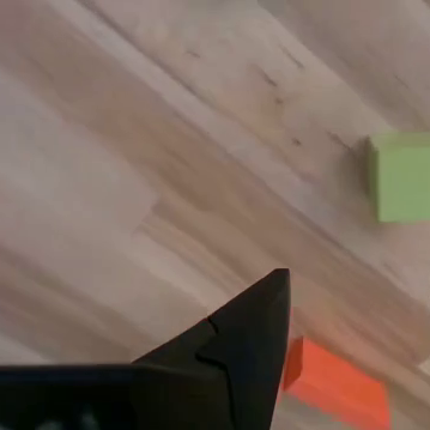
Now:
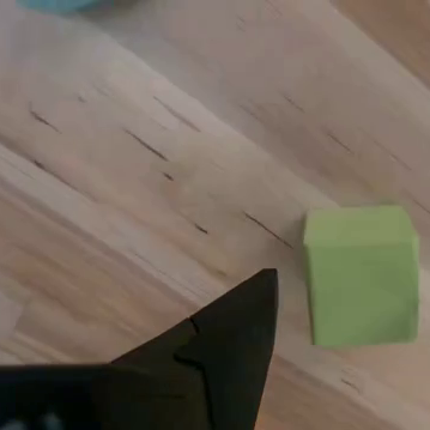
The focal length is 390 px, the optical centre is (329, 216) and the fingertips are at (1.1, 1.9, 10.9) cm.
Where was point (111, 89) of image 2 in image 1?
[248, 35]
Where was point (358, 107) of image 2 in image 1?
[418, 58]
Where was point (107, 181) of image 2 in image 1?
[234, 102]
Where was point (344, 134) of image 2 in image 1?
[406, 77]
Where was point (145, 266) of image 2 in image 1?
[252, 167]
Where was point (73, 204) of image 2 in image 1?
[208, 118]
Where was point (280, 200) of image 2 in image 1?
[356, 123]
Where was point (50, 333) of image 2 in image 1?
[176, 216]
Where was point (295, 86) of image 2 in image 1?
[376, 40]
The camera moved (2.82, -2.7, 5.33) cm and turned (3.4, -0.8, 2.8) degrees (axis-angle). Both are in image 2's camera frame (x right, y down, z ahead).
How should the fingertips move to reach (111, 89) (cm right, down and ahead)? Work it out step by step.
In image 1: (248, 35)
Lens distortion: small
Without the rotation = (248, 35) rotated by (-3.4, 0.8, -2.8) degrees = (248, 67)
Shift in x = 248 - 111 = 137 px
Pixels from centre = 248 - 329 = -81 px
Depth = (focal length * move right - pixels from centre * move ahead) / shift = (390 * 2.82 - (-81) * 5.33) / 137 = (1099.8 - (-431.73)) / 137 = 1531.53 / 137 = 11.2 cm
Right of the camera = (x - centre x) * depth / focal length = (111 - 329) * 11.2 / 390 = -6.3 cm
Down from the camera = (y - centre y) * depth / focal length = (89 - 216) * 11.2 / 390 = -3.6 cm
Offset = (right, down, depth) - fingertips = (-6.3, -3.6, 11.2) - (1.1, 1.9, 10.9) = (-7.4, -5.5, 0.3) cm
Between the fingers? no
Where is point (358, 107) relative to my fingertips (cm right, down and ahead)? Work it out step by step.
In image 1: (418, 58)
Lens distortion: small
Without the rotation = (418, 58) rotated by (-3.4, 0.8, -2.8) degrees = (415, 80)
Shift in x = 415 - 358 = 57 px
Pixels from centre = 415 - 329 = 86 px
Depth = (focal length * move right - pixels from centre * move ahead) / shift = (390 * 2.82 - 86 * 5.33) / 57 = (1099.8 - 458.38) / 57 = 641.42 / 57 = 11.3 cm
Right of the camera = (x - centre x) * depth / focal length = (358 - 329) * 11.3 / 390 = 0.8 cm
Down from the camera = (y - centre y) * depth / focal length = (107 - 216) * 11.3 / 390 = -3.2 cm
Offset = (right, down, depth) - fingertips = (0.8, -3.2, 11.3) - (1.1, 1.9, 10.9) = (-0.3, -5.1, 0.4) cm
Between the fingers? no
